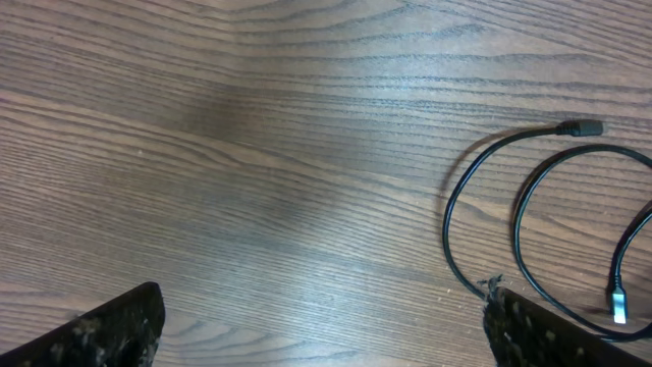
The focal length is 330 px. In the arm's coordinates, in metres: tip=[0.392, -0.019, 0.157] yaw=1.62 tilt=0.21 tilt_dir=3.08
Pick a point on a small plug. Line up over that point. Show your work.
Small plug: at (578, 127)
Where the gripper would land: (322, 175)
Error right in the picture ≈ 0.191 m
Error up in the picture ≈ 0.040 m
Picture right, in the arm's axes = (cos(yaw), sin(yaw)) = (cos(1.62), sin(1.62)) = (-0.049, 0.999)
Picture up, in the arm's axes = (-sin(yaw), cos(yaw)) = (-0.999, -0.049)
Move = error right × picture right + error up × picture up = 0.191 × (-0.049, 0.999) + 0.040 × (-0.999, -0.049) = (-0.049, 0.189) m
New position = tip + move = (0.392, -0.019) + (-0.049, 0.189) = (0.343, 0.170) m
Length of the move = √((-0.049)² + 0.189²) = 0.195 m
Lined up to begin with (within 0.02 m)? 0.195 ≥ 0.02, so no
